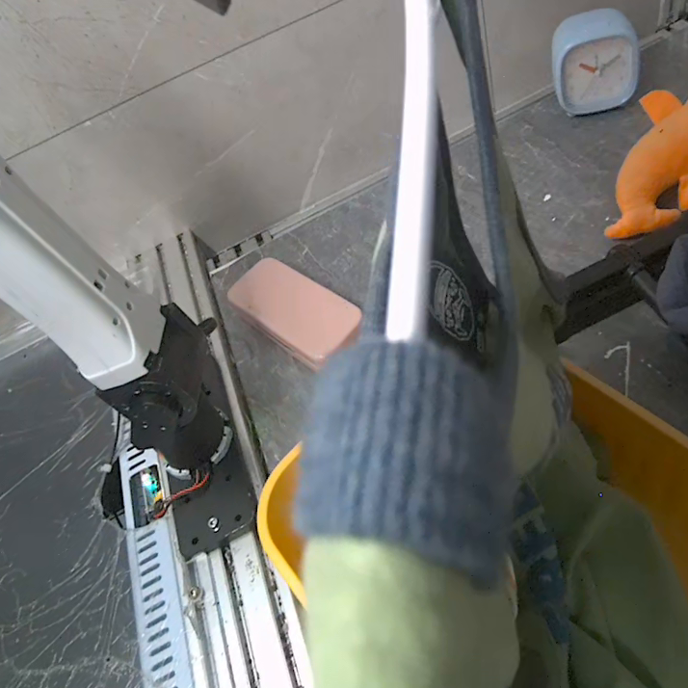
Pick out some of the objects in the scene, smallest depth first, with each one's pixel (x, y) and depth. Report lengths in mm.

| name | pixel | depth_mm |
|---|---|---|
| pink box | [304, 316] | 653 |
| light blue clock | [595, 66] | 731 |

